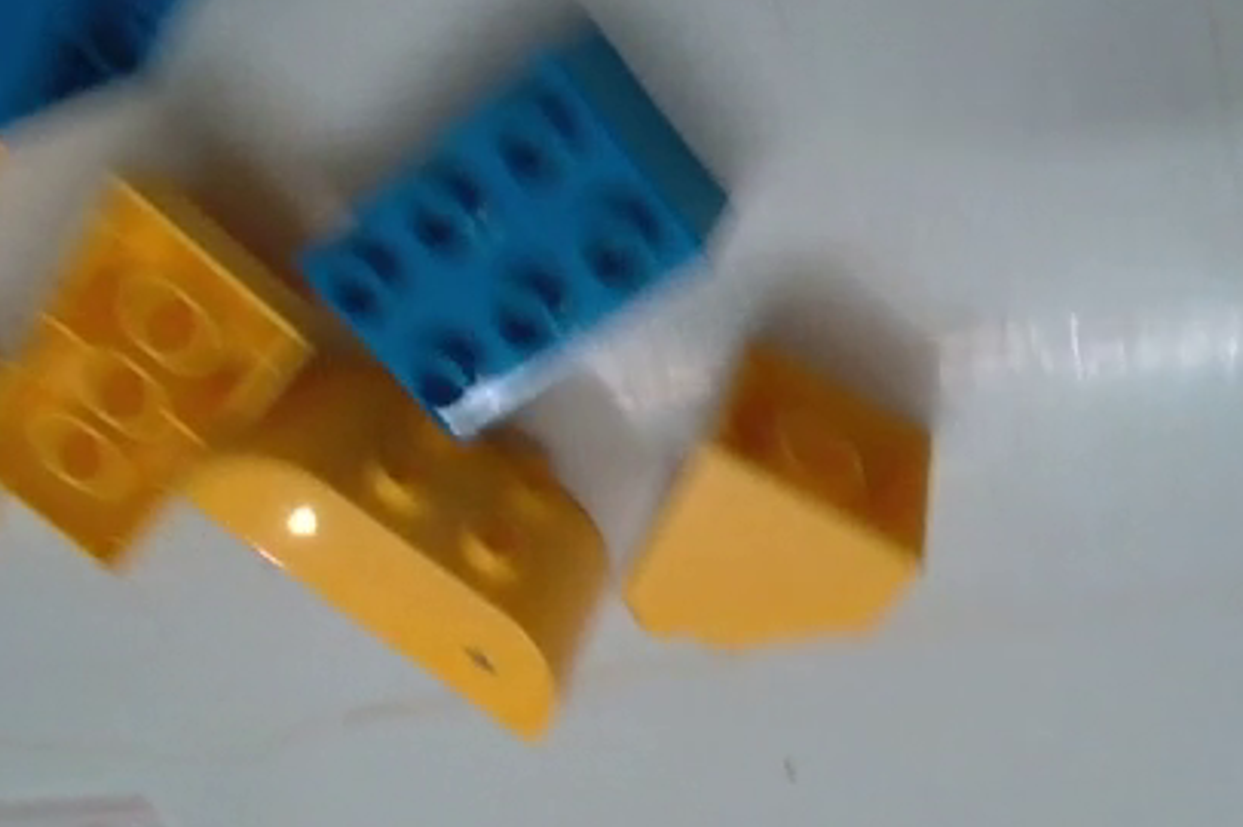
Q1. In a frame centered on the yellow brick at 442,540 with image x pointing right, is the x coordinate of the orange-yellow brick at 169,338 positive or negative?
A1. negative

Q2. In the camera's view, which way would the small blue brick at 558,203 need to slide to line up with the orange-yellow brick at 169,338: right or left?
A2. left

